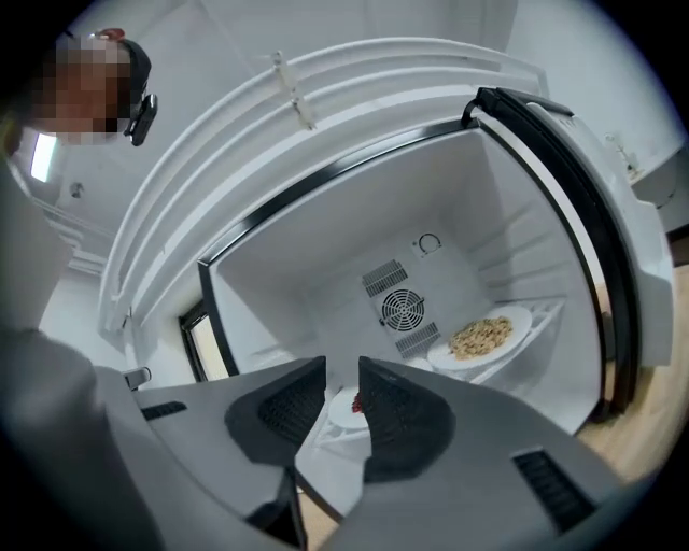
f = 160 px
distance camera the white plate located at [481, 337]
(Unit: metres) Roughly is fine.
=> 0.16 m
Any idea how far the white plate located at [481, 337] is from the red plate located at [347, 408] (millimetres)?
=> 205 mm
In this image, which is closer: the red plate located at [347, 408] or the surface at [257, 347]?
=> the surface at [257, 347]
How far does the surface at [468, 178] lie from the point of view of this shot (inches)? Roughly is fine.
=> 7 in
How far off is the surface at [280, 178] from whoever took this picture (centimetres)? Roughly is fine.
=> 88 cm
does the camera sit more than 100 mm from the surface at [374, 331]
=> yes
